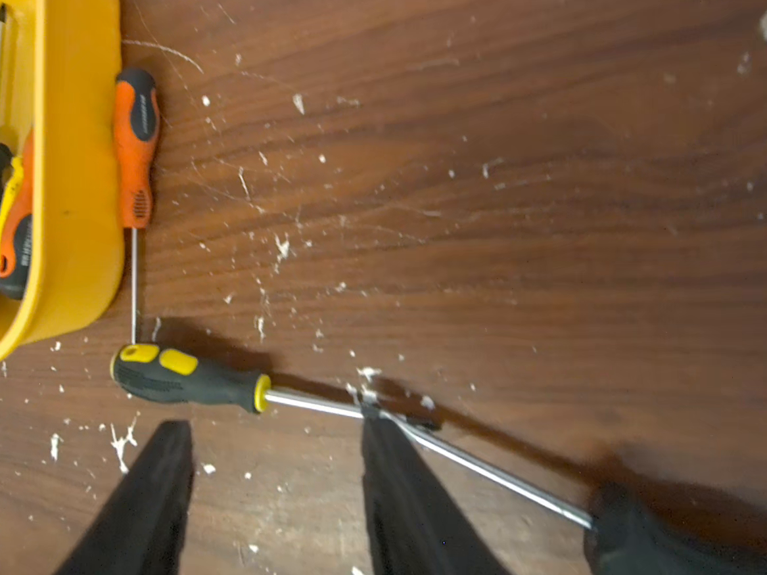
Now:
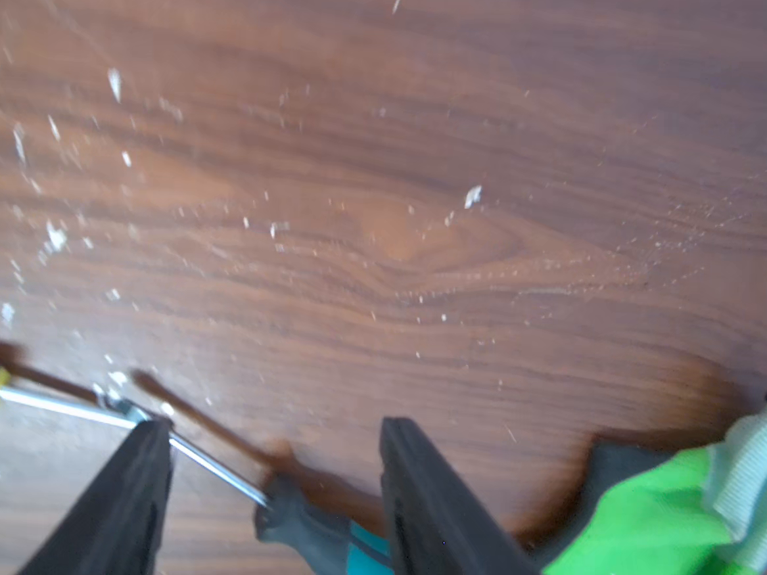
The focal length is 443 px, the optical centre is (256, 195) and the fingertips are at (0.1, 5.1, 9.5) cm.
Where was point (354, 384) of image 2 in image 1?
[684, 336]
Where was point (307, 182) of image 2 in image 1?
[508, 105]
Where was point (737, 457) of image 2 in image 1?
out of view
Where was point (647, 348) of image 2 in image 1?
out of view
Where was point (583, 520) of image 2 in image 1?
out of view
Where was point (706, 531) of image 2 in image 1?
out of view
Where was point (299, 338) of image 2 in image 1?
[566, 286]
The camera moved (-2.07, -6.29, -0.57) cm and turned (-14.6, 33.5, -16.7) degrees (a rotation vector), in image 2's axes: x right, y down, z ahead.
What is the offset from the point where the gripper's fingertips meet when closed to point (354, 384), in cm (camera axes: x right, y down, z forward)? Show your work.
In image 1: (684, 336)
Lens distortion: small
With the camera's turn undone = (684, 336) rotated by (14.6, -33.5, 16.7) degrees = (306, 248)
Shift in y = 248 − 384 = -136 px
Pixels from centre = 248 − 195 = 53 px
Depth = (focal length × move down − pixels from centre × move ahead) / shift = (443 × (-6.29) − 53 × (-0.57)) / (-136) = (-2786.47 − (-30.21)) / (-136) = -2756.26 / (-136) = 20.3 cm
Right of the camera ≈ 4.4 cm
Down from the camera ≈ 8.1 cm
Offset = (right, down, depth) − fingertips = (4.4, 8.1, 20.3) − (0.1, 5.1, 9.5) = (4.3, 3.0, 10.8) cm
Between the fingers? no
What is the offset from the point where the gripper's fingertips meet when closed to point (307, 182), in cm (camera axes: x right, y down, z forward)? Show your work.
In image 1: (508, 105)
Lens distortion: small
With the camera's turn undone = (508, 105) rotated by (14.6, -33.5, 16.7) degrees = (264, 37)
Shift in y = 37 − 182 = -145 px
Pixels from centre = 37 − 195 = -158 px
Depth = (focal length × move down − pixels from centre × move ahead) / shift = (443 × (-6.29) − (-158) × (-0.57)) / (-145) = (-2786.47 − 90.06) / (-145) = -2876.53 / (-145) = 19.8 cm
Right of the camera = (x − centre x) × depth / focal length = (307 − 256) × 19.8 / 443 = 2.3 cm
Down from the camera = (y − centre y) × depth / focal length = (182 − 195) × 19.8 / 443 = -0.6 cm
Offset = (right, down, depth) − fingertips = (2.3, -0.6, 19.8) − (0.1, 5.1, 9.5) = (2.2, -5.7, 10.3) cm
Between the fingers? no
